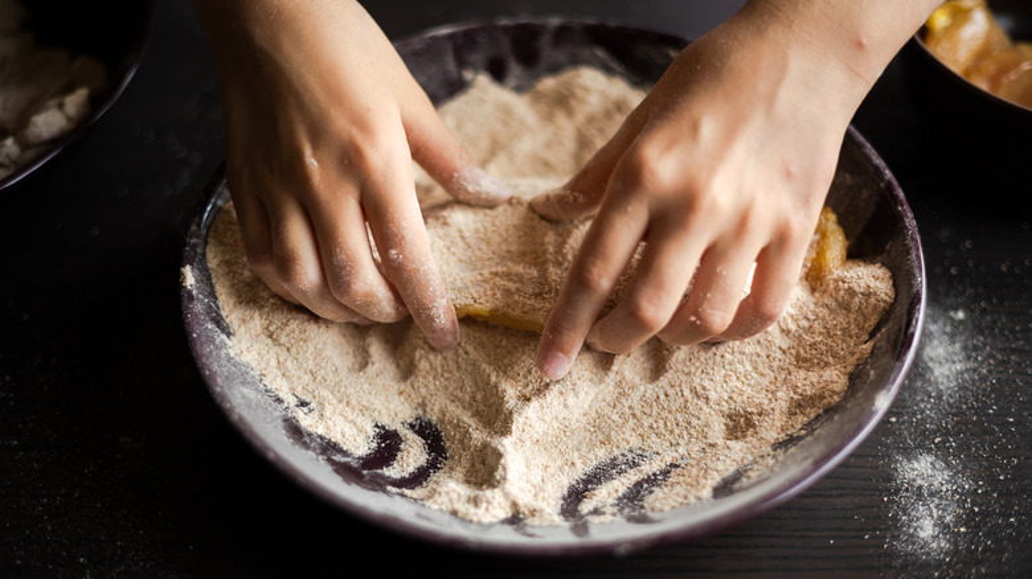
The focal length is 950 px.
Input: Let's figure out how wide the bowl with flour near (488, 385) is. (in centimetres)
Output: My estimate is 29.7 centimetres.
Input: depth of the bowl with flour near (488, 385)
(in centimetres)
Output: Estimated at 39.1 centimetres.
